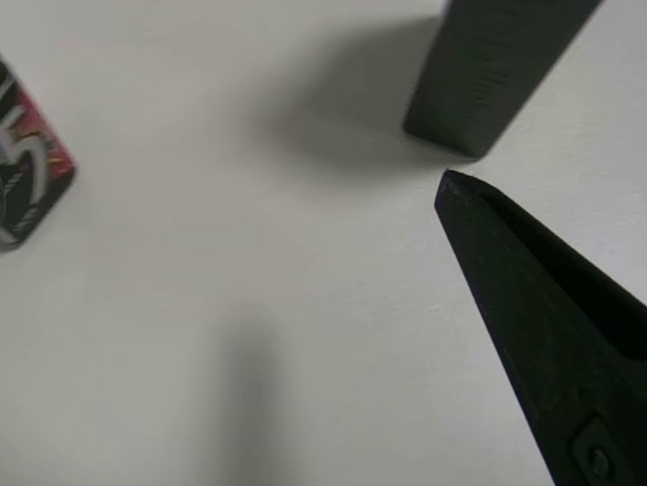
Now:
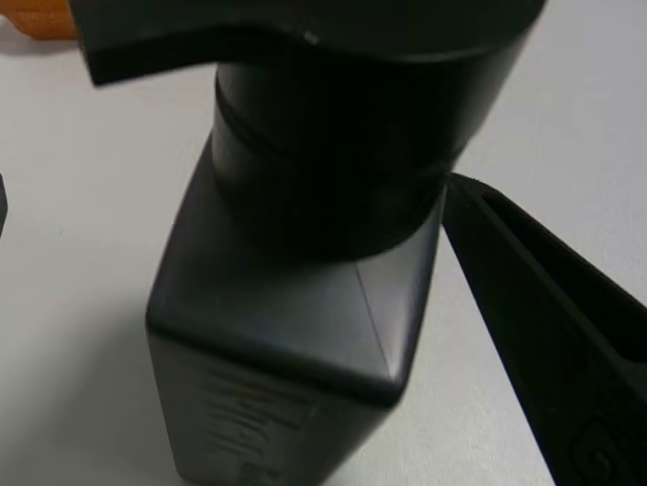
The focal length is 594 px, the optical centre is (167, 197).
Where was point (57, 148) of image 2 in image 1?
out of view
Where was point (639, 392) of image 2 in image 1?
on the gripper
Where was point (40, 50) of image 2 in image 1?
out of view
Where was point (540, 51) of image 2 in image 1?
out of view
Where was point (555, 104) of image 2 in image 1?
out of view
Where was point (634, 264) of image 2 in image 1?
out of view
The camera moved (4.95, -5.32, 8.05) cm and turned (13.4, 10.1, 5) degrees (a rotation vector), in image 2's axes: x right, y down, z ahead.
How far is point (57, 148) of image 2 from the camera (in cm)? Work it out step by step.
Match in image 1: out of view, so can't triangulate
Depth ≈ 23.9 cm
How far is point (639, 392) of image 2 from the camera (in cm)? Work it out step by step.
Match in image 1: it moves with the camera, so can't triangulate
Depth ≈ 6.9 cm
